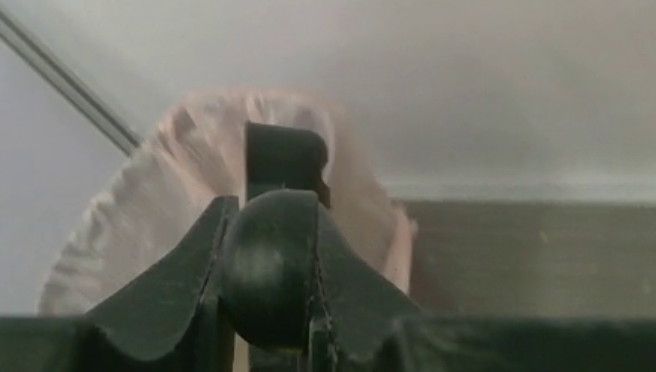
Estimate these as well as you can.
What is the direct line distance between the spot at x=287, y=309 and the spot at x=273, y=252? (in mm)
10 mm

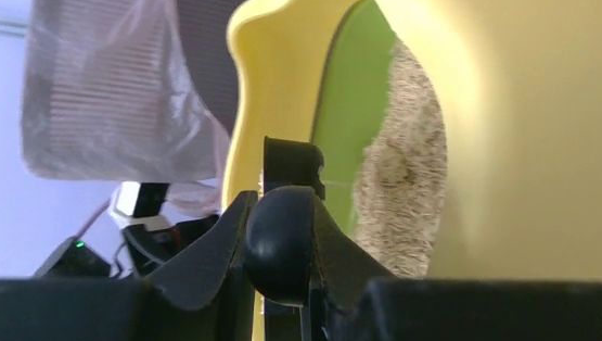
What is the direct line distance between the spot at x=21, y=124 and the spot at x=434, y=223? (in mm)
311 mm

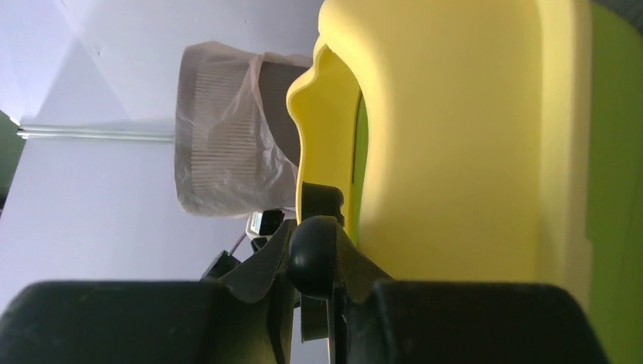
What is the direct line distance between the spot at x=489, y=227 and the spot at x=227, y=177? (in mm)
358 mm

